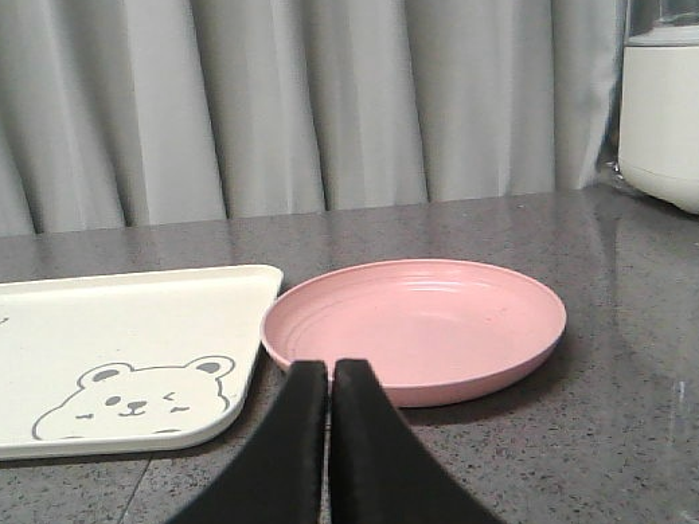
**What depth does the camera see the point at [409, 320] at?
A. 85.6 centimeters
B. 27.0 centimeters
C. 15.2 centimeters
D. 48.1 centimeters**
D. 48.1 centimeters

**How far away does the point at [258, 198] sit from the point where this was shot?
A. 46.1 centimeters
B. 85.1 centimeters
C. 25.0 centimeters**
B. 85.1 centimeters

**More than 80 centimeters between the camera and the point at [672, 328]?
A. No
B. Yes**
A. No

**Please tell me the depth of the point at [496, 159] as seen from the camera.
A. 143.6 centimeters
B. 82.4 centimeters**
B. 82.4 centimeters

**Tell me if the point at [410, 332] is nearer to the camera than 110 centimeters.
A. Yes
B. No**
A. Yes

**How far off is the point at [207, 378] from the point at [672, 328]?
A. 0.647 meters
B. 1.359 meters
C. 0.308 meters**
C. 0.308 meters

